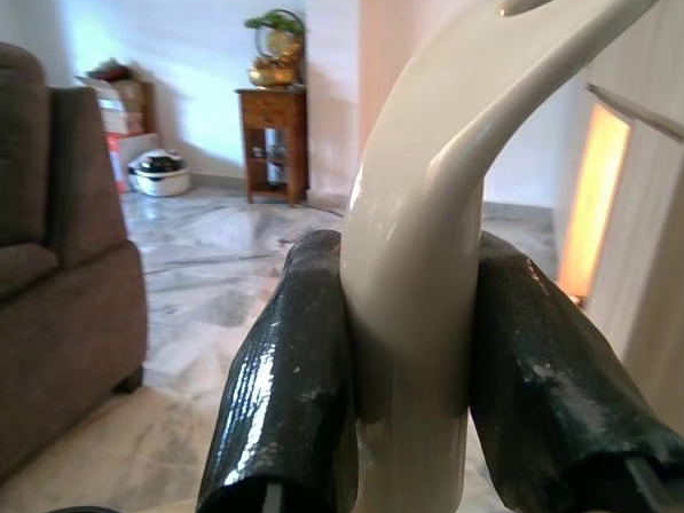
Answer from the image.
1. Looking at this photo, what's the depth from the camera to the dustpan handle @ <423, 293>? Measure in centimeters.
6.2 cm
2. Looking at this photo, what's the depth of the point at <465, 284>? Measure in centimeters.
6.4 cm
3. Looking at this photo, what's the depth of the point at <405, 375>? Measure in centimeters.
6.8 cm
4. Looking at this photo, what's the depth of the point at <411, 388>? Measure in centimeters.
7.0 cm
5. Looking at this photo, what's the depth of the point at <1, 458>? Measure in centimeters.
92.1 cm
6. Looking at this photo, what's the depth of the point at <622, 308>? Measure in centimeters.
89.7 cm
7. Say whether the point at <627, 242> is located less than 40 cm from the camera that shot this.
No
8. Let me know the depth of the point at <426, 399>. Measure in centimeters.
7.1 cm
